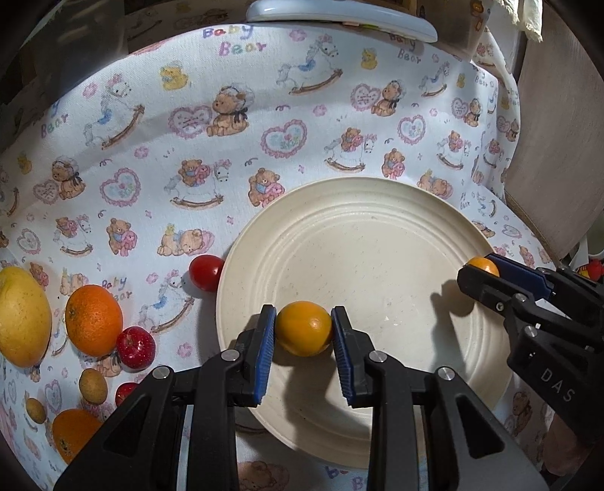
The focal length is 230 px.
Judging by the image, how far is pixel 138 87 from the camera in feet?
0.273

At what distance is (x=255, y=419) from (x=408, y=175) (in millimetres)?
255

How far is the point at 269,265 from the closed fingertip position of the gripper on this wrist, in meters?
0.035

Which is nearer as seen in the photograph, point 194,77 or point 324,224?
point 194,77

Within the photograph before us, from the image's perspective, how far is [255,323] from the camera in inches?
4.85

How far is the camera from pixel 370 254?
156 mm

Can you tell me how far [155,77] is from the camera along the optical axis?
0.278 ft

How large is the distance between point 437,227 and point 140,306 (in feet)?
0.788

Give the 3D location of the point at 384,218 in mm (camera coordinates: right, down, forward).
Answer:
(67, -26, 174)

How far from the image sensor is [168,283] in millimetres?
148

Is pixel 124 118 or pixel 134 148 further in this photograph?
pixel 134 148

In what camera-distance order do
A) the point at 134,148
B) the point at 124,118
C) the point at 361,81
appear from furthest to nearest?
the point at 361,81
the point at 134,148
the point at 124,118

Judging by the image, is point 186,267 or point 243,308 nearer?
point 243,308

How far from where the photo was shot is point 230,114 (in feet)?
0.421

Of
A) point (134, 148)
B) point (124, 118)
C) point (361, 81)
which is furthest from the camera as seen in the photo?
point (361, 81)

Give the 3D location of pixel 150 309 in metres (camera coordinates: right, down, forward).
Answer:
(-0.107, 0.041, 0.136)

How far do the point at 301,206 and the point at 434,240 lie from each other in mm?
108

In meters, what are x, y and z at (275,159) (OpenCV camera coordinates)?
(-0.020, -0.073, 0.172)

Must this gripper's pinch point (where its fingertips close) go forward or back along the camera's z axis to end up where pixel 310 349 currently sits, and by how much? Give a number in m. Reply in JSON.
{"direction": "back", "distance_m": 0.027}

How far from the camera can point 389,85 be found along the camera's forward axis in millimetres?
145

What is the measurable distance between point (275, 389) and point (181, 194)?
0.150 metres

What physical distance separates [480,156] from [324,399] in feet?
1.165

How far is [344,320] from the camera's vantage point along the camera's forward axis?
0.106 m

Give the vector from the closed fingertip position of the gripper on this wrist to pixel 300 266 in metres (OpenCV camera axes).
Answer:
(0.000, -0.026, 0.018)

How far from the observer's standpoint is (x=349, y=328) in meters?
0.100

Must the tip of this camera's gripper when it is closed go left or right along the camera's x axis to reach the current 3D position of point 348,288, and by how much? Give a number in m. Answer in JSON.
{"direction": "right", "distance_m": 0.030}

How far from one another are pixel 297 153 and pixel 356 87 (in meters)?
0.073
